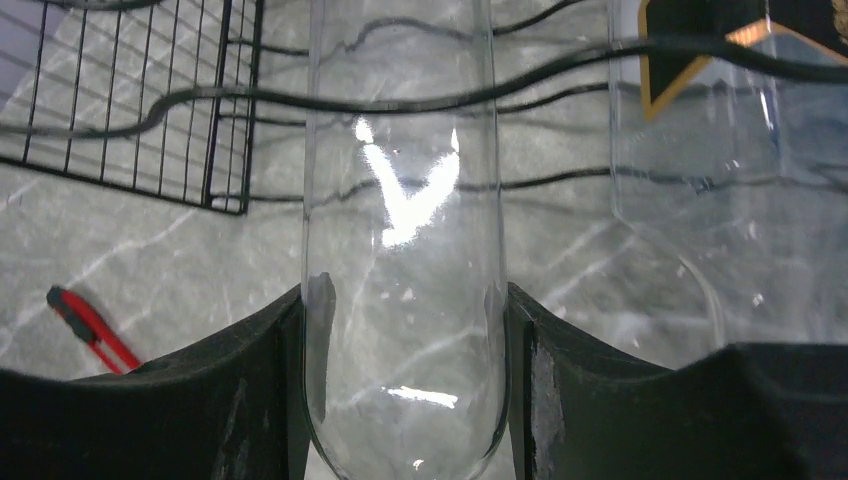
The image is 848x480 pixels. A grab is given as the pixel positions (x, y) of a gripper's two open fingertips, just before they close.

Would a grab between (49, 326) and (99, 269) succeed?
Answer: Yes

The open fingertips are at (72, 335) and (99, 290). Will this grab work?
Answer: Yes

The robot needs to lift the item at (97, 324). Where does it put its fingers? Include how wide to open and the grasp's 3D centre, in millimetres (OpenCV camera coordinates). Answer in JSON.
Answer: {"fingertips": [[79, 347], [112, 301]], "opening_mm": 35, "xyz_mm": [-197, 51, 252]}

